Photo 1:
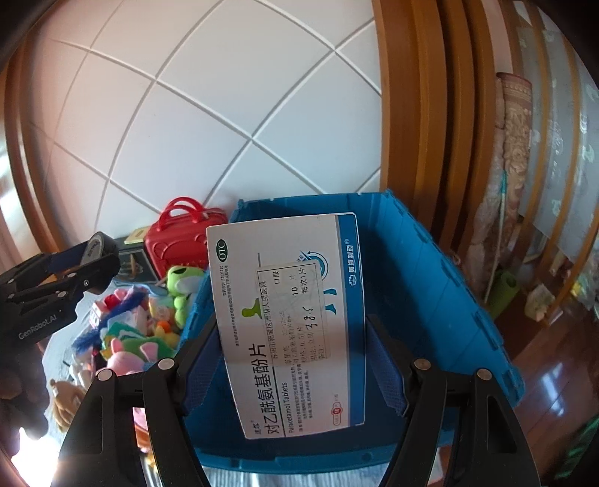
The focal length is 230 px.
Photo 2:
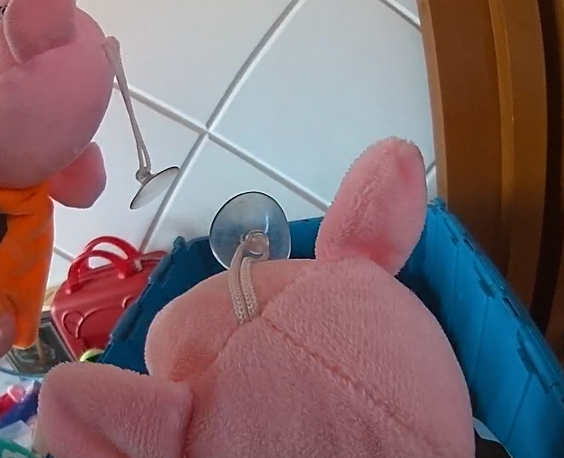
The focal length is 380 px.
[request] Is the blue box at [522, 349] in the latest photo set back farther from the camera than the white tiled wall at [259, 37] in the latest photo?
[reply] Nope
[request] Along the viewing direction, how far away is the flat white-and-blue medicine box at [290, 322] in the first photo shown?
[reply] 0.107 m
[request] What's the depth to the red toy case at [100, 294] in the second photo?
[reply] 0.673 m
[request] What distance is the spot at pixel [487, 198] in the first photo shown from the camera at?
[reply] 0.734 m
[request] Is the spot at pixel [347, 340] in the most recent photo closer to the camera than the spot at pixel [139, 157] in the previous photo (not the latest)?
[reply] Yep
